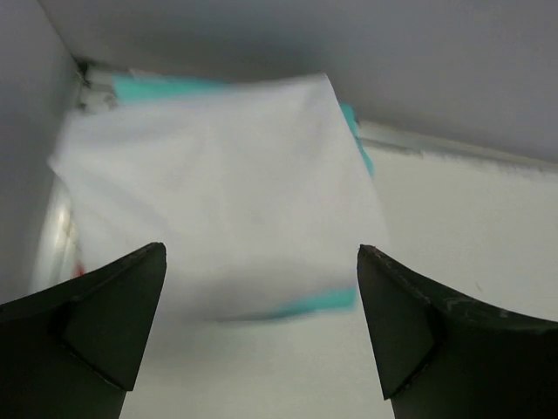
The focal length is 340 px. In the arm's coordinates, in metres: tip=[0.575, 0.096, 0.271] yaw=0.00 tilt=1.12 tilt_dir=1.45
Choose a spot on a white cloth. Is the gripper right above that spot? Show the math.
White cloth: pixel (247, 178)
Where the gripper would land: (231, 266)
Error right in the image ≈ 0.011 m
Error up in the image ≈ 0.069 m
Image right, in the arm's axes = (cos(yaw), sin(yaw)) = (cos(0.00), sin(0.00)) = (1.000, 0.000)
Image up, in the arm's axes = (-sin(yaw), cos(yaw)) = (0.000, 1.000)
Move = error right × image right + error up × image up = 0.011 × (1.000, 0.000) + 0.069 × (0.000, 1.000) = (0.011, 0.069) m
New position = tip + move = (0.575, 0.096) + (0.011, 0.069) = (0.586, 0.165) m
Distance to move = √(0.011² + 0.069²) = 0.070 m
Lined up (within 0.02 m)? 0.070 ≥ 0.02, so no
